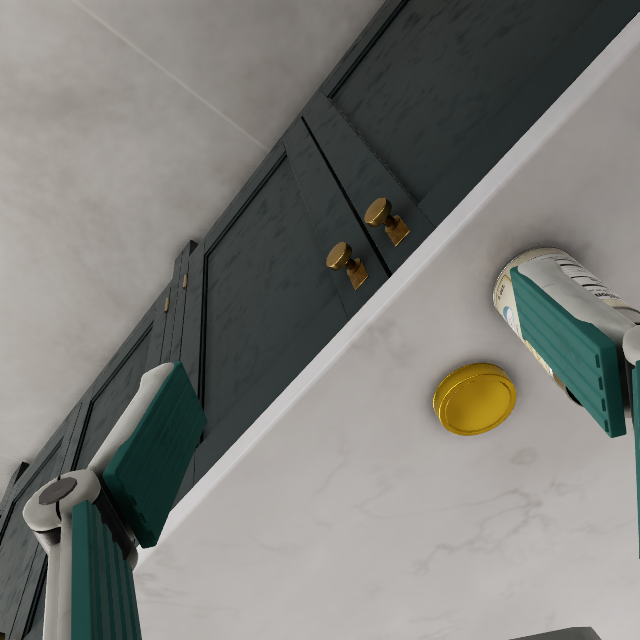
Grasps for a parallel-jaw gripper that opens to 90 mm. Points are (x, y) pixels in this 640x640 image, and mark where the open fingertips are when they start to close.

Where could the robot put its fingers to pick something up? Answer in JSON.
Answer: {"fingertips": [[433, 418], [513, 375]]}

